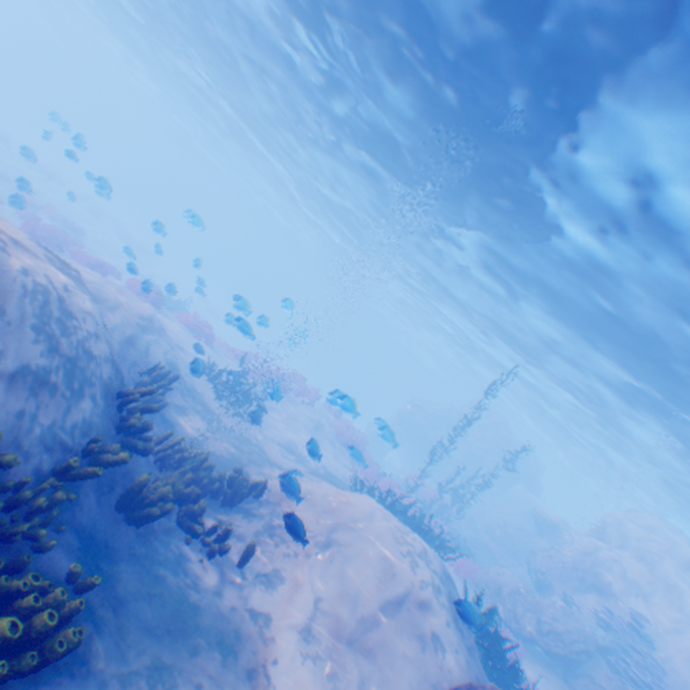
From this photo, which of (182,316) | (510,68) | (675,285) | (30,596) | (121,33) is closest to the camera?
(30,596)

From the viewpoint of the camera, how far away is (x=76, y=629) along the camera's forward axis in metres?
5.24

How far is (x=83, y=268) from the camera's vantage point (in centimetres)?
1391

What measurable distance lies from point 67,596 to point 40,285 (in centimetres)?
393

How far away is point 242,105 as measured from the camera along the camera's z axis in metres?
32.9

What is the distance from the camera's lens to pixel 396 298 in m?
51.8

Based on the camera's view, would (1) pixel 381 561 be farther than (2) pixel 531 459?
No

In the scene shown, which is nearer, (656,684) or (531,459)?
(656,684)

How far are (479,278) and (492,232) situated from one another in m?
6.42

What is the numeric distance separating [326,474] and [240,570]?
9.53 meters

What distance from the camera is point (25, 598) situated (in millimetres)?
4961

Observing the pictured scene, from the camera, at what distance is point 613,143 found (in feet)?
40.3

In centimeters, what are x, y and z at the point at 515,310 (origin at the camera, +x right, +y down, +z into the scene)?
(857, -180, 2771)

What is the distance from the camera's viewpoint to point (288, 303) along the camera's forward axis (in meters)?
15.6

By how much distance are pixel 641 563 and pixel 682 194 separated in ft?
61.8

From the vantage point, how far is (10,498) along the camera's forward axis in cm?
554

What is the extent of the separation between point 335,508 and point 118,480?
5.23 m

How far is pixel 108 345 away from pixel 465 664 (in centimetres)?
859

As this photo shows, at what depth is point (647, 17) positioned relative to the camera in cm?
914

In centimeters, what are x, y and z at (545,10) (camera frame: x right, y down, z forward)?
(385, -651, 1048)

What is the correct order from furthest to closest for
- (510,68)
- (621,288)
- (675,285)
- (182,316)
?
1. (182,316)
2. (621,288)
3. (675,285)
4. (510,68)

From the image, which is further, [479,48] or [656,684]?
[656,684]

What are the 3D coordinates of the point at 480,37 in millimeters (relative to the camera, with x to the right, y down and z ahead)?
(3087, -7136, 12373)
